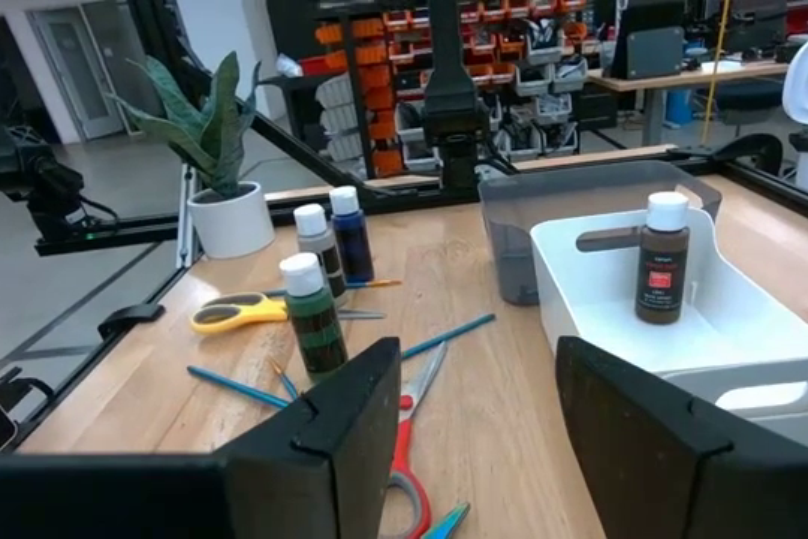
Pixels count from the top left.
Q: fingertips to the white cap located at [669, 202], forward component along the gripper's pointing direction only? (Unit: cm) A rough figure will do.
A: 24
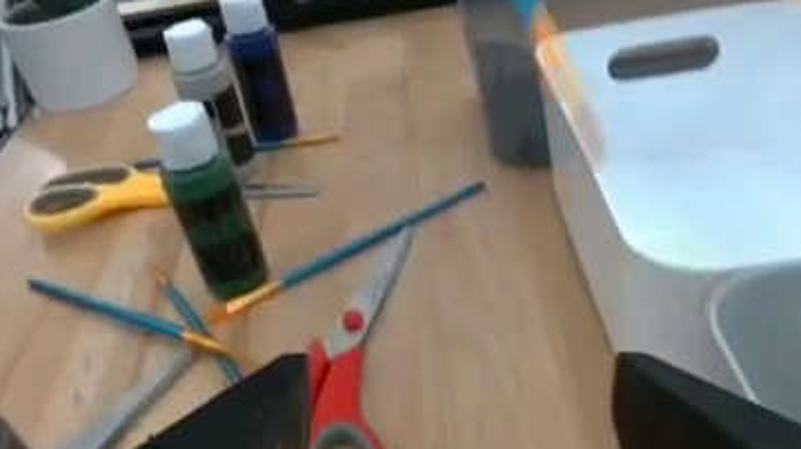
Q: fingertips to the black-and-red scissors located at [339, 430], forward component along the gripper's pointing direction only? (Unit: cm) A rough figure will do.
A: 15
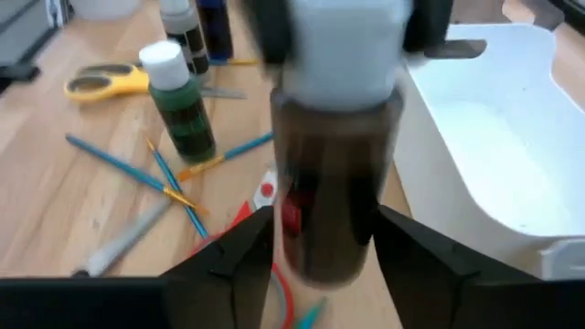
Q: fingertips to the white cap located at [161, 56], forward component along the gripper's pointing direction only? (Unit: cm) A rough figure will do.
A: 10
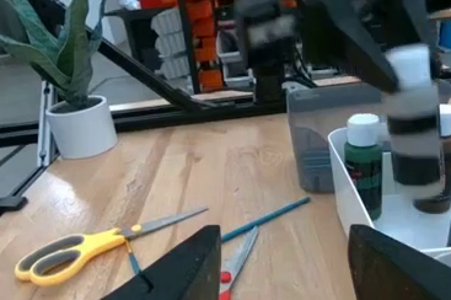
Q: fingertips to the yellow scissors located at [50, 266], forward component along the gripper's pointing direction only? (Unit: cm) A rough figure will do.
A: 23
